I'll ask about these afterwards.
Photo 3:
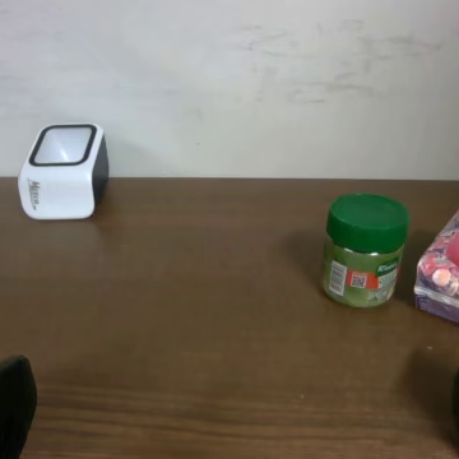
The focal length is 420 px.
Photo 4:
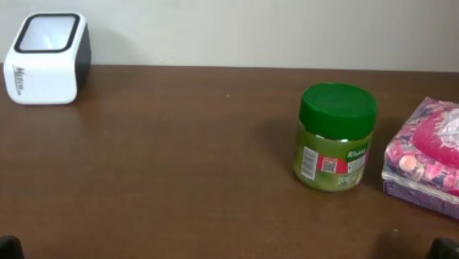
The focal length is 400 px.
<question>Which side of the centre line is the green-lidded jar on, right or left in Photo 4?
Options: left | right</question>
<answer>right</answer>
